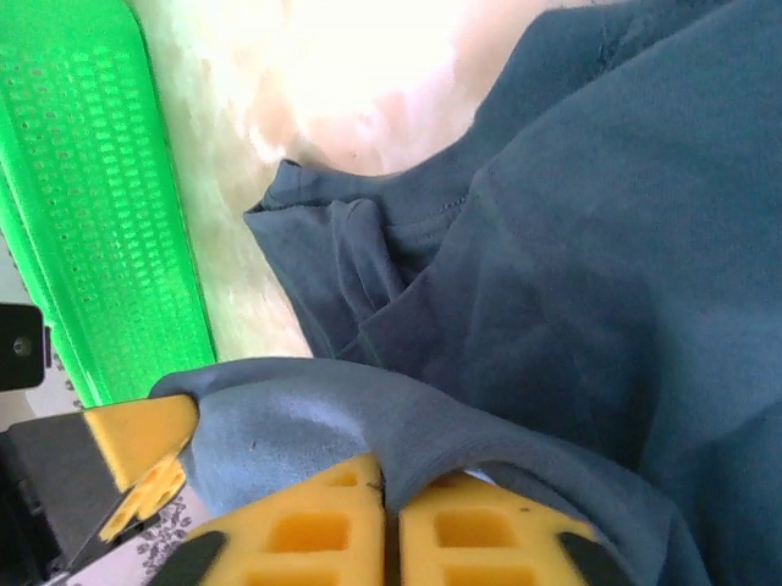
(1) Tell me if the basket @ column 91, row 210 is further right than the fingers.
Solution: no
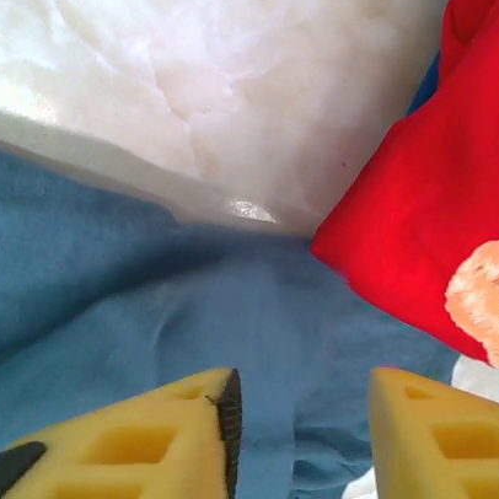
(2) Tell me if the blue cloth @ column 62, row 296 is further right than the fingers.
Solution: no
